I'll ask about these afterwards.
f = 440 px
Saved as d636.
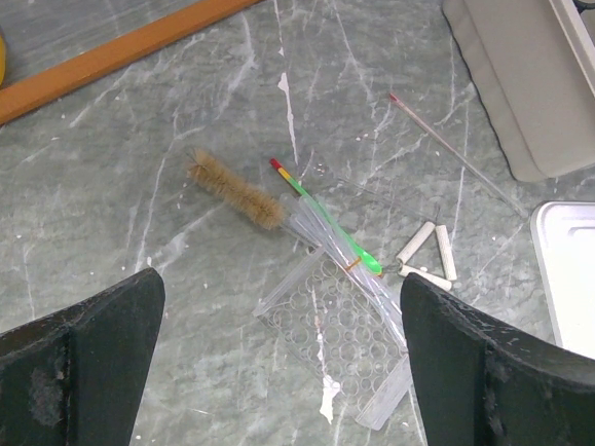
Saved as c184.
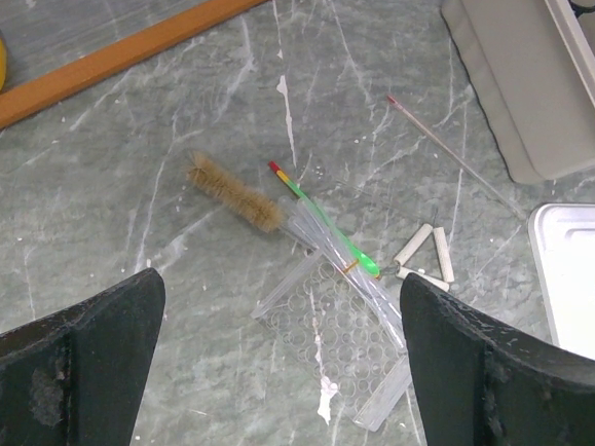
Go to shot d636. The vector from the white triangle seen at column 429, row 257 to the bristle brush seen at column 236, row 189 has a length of 19.9 centimeters.
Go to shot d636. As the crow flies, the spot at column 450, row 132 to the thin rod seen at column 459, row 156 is 3.0 centimeters.
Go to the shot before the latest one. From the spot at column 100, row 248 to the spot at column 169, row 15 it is 21.5 centimeters.
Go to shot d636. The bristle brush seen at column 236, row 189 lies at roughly 39.2 centimeters from the camera.
